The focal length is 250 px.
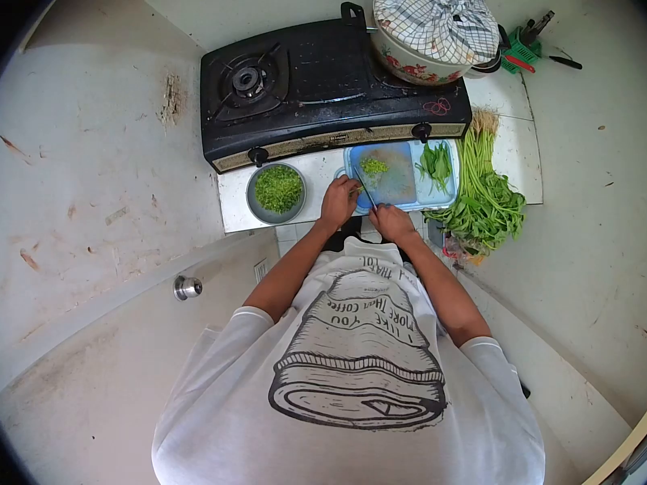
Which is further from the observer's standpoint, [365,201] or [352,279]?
[365,201]

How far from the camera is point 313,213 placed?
0.721m

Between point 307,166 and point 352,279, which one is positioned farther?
point 307,166

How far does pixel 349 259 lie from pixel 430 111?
16.33 inches

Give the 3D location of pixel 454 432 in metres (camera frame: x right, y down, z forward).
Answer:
(0.115, 0.172, 0.152)

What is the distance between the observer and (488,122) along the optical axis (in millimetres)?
556

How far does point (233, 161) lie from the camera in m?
0.610

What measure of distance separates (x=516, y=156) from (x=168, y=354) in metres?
1.189

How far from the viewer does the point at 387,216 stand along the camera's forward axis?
58.0cm

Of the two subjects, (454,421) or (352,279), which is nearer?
(454,421)

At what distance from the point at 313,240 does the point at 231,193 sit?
0.344 metres

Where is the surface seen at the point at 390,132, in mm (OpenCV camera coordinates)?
(166, -281, 570)

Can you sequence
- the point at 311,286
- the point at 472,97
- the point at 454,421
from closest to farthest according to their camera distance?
the point at 454,421 < the point at 311,286 < the point at 472,97

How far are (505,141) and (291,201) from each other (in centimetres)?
70.9

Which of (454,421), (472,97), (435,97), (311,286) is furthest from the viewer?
(472,97)

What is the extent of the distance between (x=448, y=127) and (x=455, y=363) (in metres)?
0.571

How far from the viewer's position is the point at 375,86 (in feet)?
1.645

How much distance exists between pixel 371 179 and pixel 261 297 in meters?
0.418

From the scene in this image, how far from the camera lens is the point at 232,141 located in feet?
1.835

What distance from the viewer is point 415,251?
1.633 ft

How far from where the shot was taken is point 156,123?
40.6 cm

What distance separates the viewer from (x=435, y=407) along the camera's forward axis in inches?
7.24

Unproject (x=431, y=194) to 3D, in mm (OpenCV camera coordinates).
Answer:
(302, -138, 647)
